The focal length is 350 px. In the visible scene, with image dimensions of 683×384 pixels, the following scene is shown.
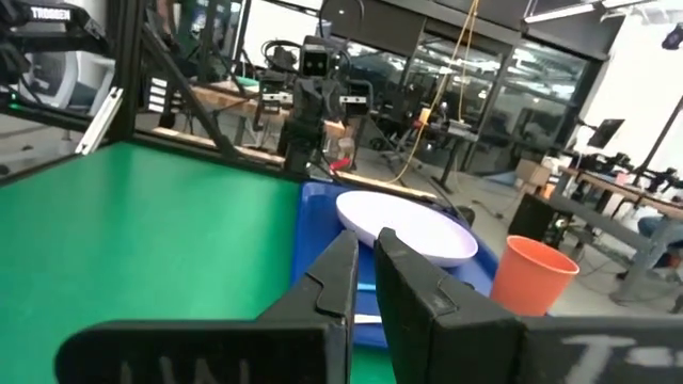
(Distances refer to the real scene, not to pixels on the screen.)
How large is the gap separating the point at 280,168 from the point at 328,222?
0.241 m

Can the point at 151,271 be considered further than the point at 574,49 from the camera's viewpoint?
No

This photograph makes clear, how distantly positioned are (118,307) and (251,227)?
0.209 metres

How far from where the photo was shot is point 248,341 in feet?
0.114

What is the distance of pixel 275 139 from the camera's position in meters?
0.775

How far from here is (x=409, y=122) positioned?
3.965 meters

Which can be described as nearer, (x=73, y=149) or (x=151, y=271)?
(x=151, y=271)

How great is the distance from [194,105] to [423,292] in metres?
0.724

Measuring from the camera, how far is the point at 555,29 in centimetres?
412.8

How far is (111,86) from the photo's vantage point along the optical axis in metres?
0.662

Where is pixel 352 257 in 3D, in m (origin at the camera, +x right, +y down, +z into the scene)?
(0.003, 0.016, 0.083)

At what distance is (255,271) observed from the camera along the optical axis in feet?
1.313

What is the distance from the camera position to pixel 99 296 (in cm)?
30.9

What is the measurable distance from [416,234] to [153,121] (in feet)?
1.958

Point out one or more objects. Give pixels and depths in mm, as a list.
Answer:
- plate (411, 226): 624 mm

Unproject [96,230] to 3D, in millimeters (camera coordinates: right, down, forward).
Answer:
(-272, 46, 386)

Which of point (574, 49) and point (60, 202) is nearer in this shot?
point (60, 202)

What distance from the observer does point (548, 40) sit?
13.610ft
